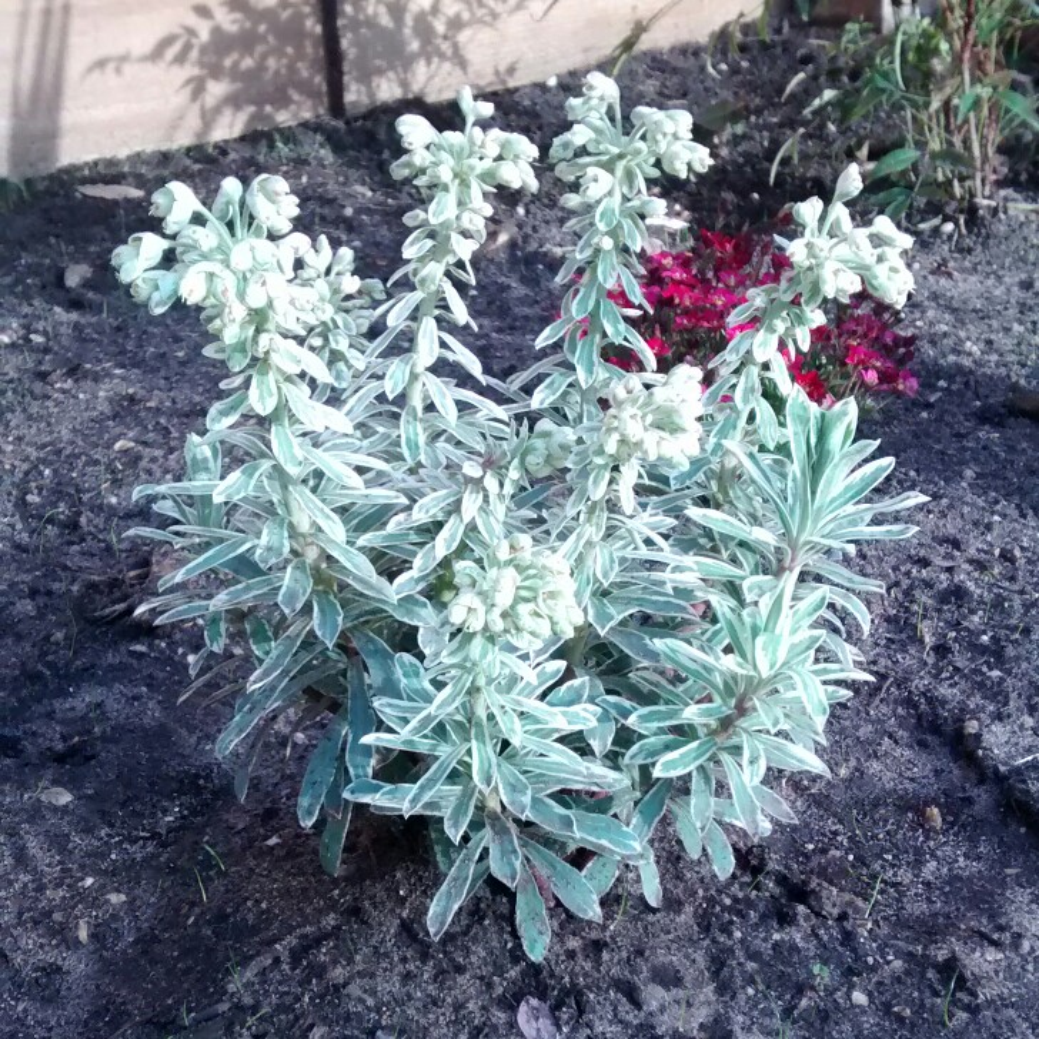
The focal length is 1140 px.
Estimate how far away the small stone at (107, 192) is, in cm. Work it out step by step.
Edges: (77, 190), (145, 192)
Actual size ≈ 25.9 cm
Size in pixels = sqrt((145 - 77)^2 + (192 - 190)^2) = 68 px
Depth = focal length * actual size / size in pixels = 1140 * 25.9 / 68 = 434.2 cm
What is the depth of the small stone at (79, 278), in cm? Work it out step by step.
Edges: (63, 274), (92, 274)
Actual size ≈ 10.4 cm
Size in pixels = 92 - 63 = 29 px
Depth = focal length * actual size / size in pixels = 1140 * 10.4 / 29 = 408.8 cm
